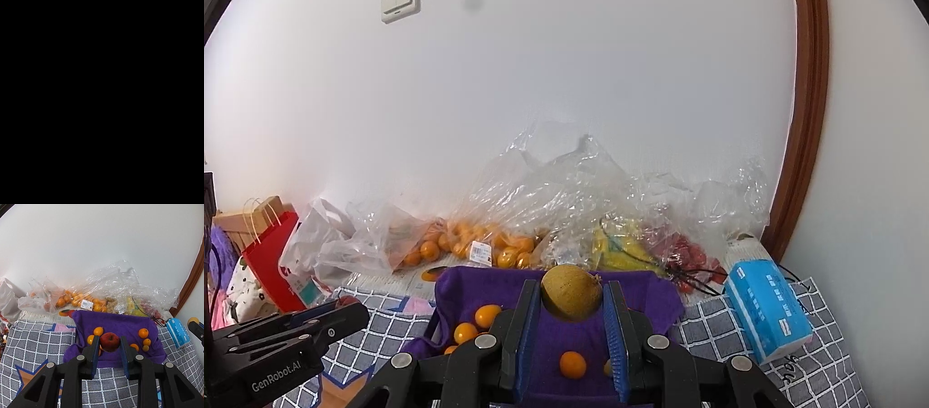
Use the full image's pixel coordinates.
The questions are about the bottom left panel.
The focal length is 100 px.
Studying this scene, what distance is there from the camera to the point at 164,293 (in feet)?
1.211

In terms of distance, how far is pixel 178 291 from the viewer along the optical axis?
475 millimetres

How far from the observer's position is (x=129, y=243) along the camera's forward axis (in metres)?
0.377

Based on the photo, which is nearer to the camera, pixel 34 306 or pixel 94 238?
pixel 34 306

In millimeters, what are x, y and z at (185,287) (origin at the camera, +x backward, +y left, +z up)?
(-525, -581, 146)

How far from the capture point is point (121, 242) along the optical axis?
0.376 meters

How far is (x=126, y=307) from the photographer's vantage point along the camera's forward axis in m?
0.455

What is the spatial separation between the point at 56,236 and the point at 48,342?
42.2 cm

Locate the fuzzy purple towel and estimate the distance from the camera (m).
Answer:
(119, 325), 0.414 m

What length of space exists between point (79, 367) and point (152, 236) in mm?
536

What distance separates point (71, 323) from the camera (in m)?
0.383

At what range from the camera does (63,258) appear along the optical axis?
15.69 inches

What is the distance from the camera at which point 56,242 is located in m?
0.343

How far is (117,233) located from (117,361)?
484mm

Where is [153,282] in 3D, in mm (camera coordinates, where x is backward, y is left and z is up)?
(-515, -295, 141)

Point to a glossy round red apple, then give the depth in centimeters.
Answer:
(110, 342), 10.5 centimeters

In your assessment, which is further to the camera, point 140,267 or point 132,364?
point 140,267

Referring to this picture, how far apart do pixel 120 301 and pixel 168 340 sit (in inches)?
12.06

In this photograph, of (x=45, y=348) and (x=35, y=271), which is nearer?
(x=45, y=348)
